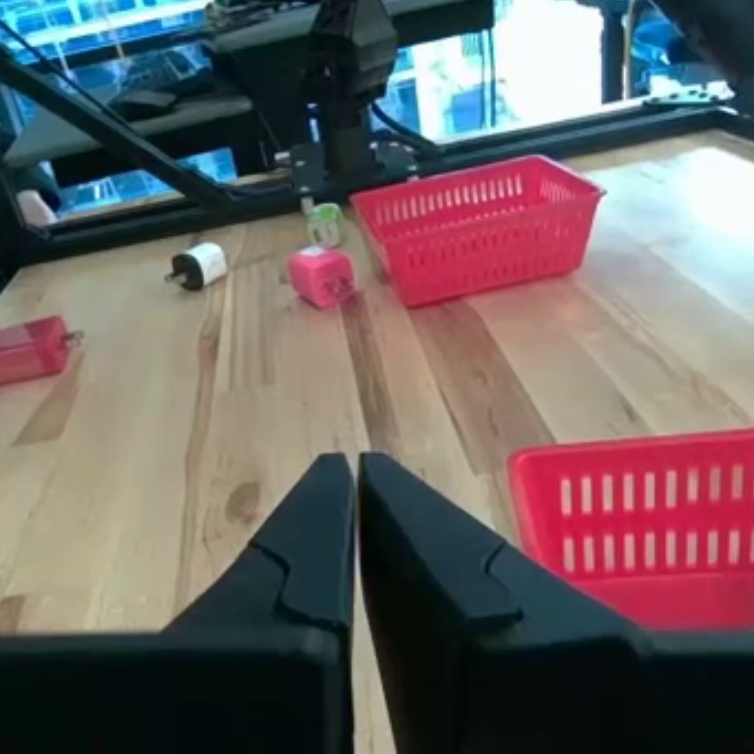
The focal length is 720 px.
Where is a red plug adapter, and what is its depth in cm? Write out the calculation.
Position in the image: (319, 268)
Edge pixels: (290, 278), (352, 278)
Apparent size = 352 − 290 = 62 px
Physical size ≈ 4.5 cm
Distance = focal length × physical size / apparent size = 720 × 4.5 / 62 = 52.3 cm
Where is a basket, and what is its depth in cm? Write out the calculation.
Position in the image: (476, 231)
Edge pixels: (379, 251), (595, 204)
Apparent size = √((595 − 379)² + (251 − 204)²) = 221 px
Physical size ≈ 14.3 cm
Distance = focal length × physical size / apparent size = 720 × 14.3 / 221 = 46.6 cm
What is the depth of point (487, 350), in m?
0.430
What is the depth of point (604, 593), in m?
0.261
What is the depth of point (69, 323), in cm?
58.8
